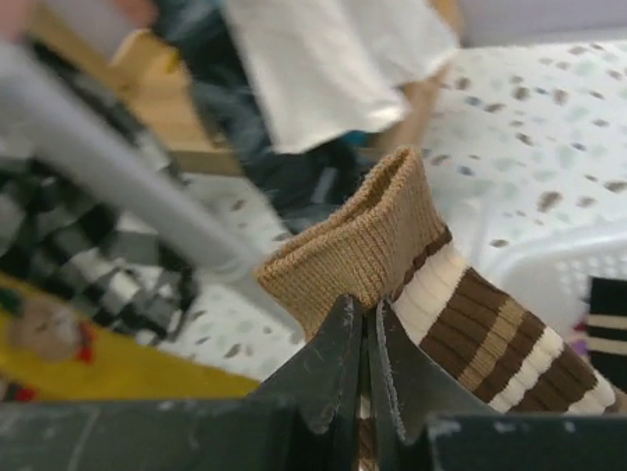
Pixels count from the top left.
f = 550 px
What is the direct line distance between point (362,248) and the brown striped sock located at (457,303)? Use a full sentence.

Measured in 3D, the distance from point (362,248) to the brown striped sock located at (457,303) is 4.1 cm.

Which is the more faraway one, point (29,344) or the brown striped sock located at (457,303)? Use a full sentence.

Ranking point (29,344) and the brown striped sock located at (457,303) by depth, the farther comes out as point (29,344).

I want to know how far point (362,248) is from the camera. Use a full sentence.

In this image, the depth of point (362,248) is roughly 13.5 cm.

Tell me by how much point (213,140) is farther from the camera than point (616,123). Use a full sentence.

With point (616,123) set to zero depth, point (213,140) sits at 19.4 cm.

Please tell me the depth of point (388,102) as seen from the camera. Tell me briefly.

The depth at point (388,102) is 27.5 cm.

